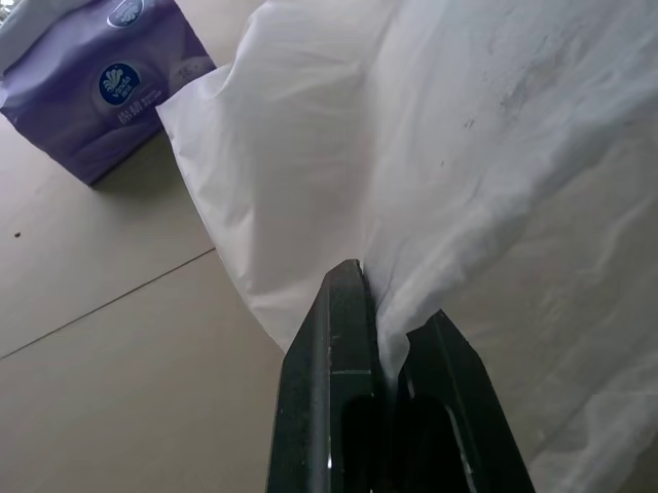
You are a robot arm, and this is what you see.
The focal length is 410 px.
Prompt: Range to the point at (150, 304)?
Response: approx. 0.20 meters

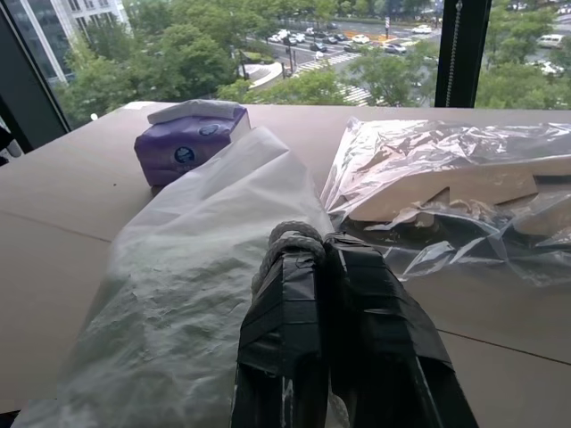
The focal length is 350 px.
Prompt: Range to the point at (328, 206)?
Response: approx. 0.31 meters

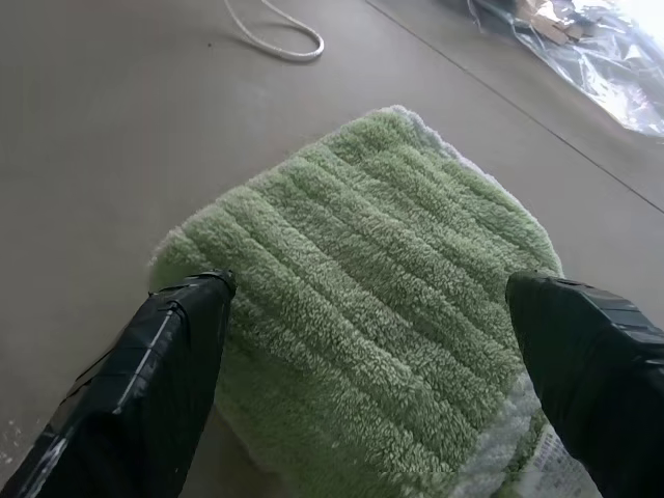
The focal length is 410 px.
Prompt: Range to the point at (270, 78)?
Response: approx. 0.22 meters

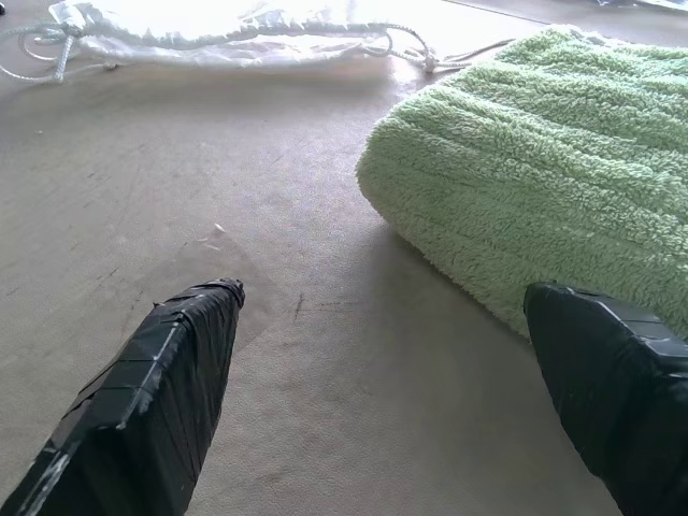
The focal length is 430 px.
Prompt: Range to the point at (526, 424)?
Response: approx. 0.10 meters

